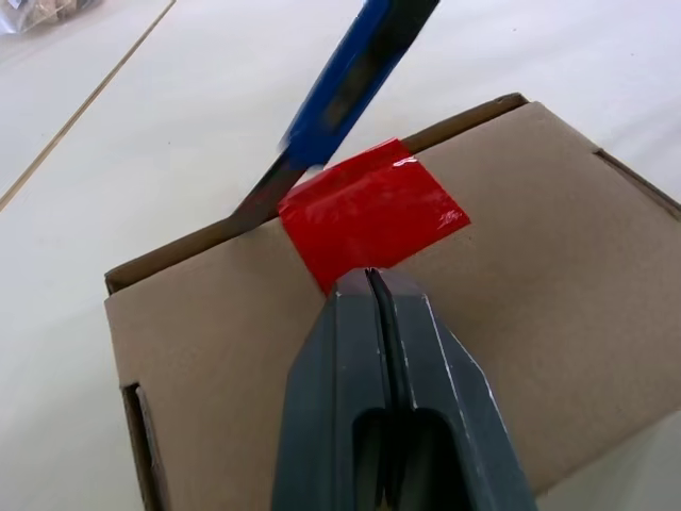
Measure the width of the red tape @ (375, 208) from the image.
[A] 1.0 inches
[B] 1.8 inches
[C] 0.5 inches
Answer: [B]
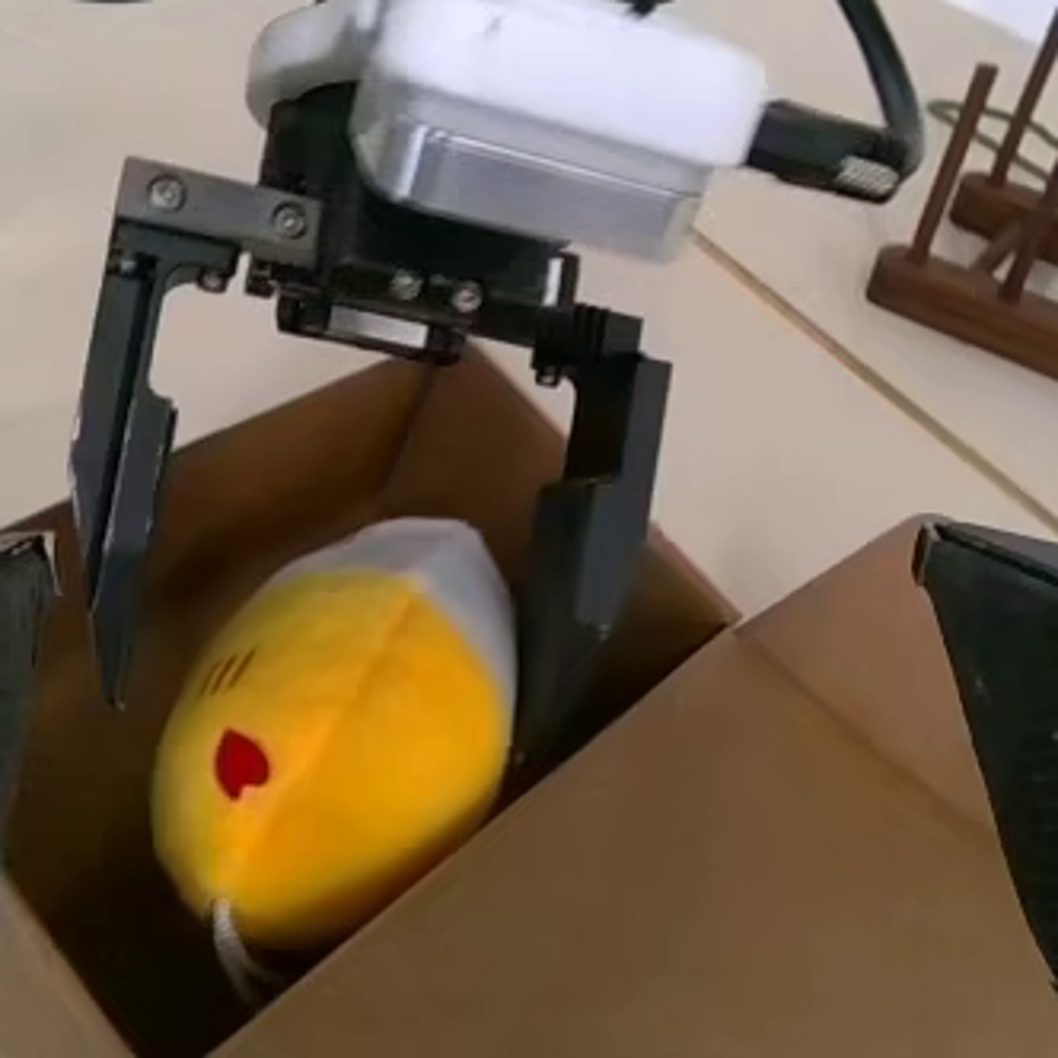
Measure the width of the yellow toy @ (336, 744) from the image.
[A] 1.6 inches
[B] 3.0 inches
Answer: [B]
